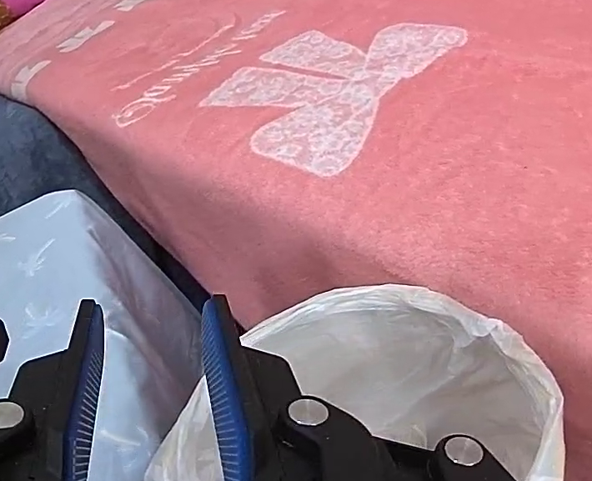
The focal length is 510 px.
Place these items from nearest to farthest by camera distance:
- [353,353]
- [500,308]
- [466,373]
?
[500,308] → [466,373] → [353,353]

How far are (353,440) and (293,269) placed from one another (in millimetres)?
368

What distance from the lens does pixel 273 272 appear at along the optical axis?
18.79 inches

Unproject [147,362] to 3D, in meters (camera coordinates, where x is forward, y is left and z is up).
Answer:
(0.407, 0.119, -0.102)

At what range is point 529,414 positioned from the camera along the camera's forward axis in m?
0.289

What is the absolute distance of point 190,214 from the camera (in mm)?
550

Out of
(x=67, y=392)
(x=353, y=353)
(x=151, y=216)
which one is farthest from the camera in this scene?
(x=151, y=216)

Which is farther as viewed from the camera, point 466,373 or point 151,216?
point 151,216

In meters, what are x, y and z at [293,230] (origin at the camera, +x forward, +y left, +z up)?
(0.418, 0.002, 0.008)

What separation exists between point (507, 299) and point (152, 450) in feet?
0.823

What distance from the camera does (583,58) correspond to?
0.437m

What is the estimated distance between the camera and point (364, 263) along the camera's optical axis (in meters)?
0.378

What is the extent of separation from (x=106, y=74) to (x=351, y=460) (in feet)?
2.314

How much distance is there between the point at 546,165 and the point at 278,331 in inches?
9.44

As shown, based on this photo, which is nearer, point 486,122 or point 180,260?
point 486,122

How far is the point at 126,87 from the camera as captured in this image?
0.618 metres

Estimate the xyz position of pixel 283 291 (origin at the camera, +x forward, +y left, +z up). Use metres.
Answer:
(0.481, 0.010, -0.047)

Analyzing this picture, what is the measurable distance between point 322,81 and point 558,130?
0.816 ft

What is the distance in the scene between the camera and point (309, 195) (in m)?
0.410

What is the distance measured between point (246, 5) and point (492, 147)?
50.0cm

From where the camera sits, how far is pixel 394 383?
408 millimetres

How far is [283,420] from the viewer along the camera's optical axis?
8.2 cm

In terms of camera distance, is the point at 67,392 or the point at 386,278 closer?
the point at 67,392
